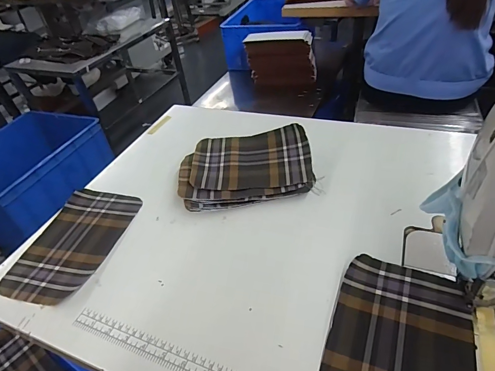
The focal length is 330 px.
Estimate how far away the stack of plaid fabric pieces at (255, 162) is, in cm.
55.3
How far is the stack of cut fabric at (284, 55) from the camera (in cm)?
136.3
